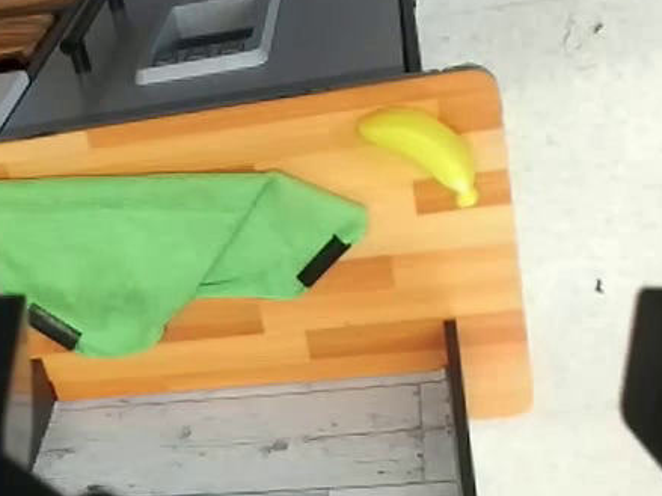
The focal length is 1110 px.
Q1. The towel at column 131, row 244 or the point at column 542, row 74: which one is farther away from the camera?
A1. point at column 542, row 74

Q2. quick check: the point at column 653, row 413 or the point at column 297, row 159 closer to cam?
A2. point at column 653, row 413

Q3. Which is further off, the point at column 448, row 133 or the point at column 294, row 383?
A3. point at column 294, row 383

